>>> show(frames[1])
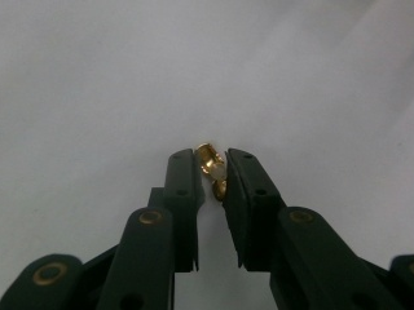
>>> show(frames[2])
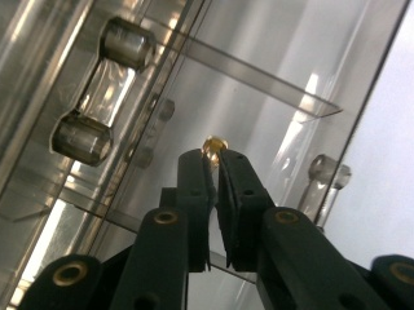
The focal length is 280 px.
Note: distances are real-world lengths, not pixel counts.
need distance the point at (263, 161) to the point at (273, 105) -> approximately 3.2 cm
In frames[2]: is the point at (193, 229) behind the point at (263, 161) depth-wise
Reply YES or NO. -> NO
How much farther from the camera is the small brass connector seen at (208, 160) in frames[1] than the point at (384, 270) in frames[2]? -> 4.9 cm
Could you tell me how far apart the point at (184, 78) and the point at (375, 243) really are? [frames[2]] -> approximately 13.7 cm
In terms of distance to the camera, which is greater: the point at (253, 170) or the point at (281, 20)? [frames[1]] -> the point at (281, 20)
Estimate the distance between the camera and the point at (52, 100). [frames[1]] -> approximately 10.8 cm
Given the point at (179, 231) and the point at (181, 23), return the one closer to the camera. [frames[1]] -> the point at (179, 231)
